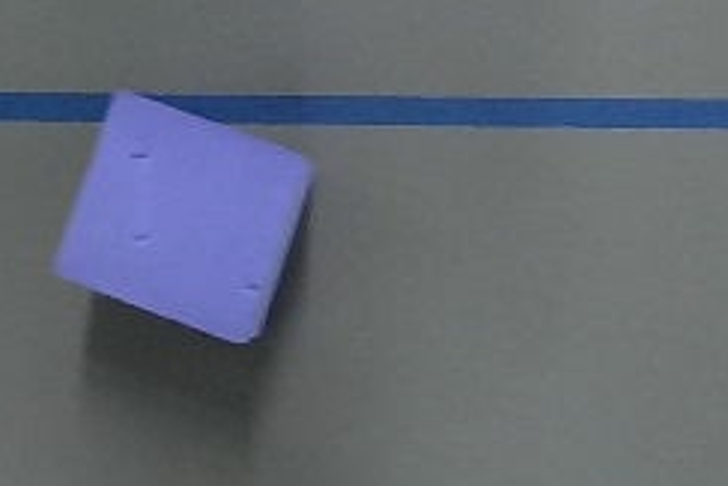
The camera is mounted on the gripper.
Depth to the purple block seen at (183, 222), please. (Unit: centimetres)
41.4 centimetres
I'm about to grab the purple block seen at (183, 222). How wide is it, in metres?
0.064 metres
